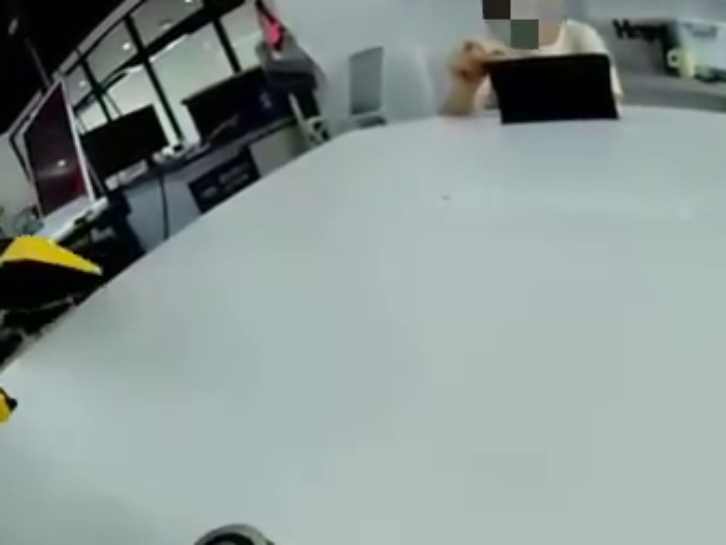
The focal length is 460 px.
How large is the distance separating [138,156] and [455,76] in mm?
2181

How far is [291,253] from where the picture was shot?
1.607ft

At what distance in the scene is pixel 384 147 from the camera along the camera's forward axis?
87.9 centimetres

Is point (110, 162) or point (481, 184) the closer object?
point (481, 184)

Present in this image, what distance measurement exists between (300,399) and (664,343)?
0.222m

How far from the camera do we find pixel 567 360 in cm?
23.3

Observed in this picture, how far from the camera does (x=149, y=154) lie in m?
2.514

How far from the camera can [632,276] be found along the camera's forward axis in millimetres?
287

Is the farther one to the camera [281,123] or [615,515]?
[281,123]

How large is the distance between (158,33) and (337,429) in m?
4.124

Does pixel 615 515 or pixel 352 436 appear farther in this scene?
pixel 352 436

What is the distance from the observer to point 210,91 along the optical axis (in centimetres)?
296.6

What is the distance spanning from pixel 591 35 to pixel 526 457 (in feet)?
3.646

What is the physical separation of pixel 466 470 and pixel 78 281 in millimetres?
181

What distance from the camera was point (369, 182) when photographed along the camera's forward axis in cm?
66.4

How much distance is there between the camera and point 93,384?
35.4 cm

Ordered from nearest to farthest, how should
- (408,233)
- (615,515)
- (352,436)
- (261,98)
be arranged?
1. (615,515)
2. (352,436)
3. (408,233)
4. (261,98)

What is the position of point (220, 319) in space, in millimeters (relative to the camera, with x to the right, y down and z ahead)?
(-126, 41, 390)

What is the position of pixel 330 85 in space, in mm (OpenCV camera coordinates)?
(-146, -1030, 2342)

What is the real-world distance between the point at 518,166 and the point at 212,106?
291.7 cm

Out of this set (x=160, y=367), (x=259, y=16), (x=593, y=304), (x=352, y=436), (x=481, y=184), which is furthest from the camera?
(x=259, y=16)

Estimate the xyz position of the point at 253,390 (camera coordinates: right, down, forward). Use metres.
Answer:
(-0.071, 0.076, 0.282)

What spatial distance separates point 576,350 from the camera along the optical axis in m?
0.238
